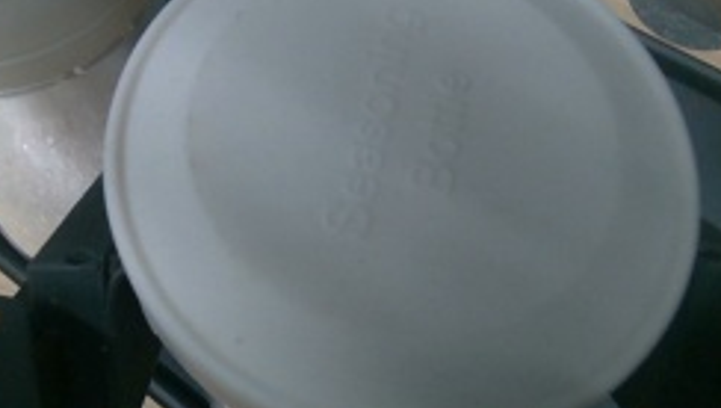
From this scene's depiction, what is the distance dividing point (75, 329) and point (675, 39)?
26.2 centimetres

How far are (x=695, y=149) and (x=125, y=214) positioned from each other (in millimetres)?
220

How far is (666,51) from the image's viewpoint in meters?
0.243

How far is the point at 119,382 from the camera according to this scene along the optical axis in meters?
0.074

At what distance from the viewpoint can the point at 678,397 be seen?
0.263 ft

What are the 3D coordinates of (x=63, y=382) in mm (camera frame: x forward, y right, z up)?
(73, -34, -21)

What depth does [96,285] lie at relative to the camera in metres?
0.070

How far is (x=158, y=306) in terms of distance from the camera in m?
0.062

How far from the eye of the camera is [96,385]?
0.240ft

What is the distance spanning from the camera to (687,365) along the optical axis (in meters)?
0.079

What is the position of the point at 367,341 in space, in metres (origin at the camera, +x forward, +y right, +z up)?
(0.062, 0.000, -0.013)

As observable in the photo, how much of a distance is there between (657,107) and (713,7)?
238 millimetres

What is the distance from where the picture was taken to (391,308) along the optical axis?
63 mm

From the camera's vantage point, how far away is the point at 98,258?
71 mm

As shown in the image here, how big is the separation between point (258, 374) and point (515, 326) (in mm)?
25

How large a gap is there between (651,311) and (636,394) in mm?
23

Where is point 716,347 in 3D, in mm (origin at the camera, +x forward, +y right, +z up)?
(78, 40, -16)
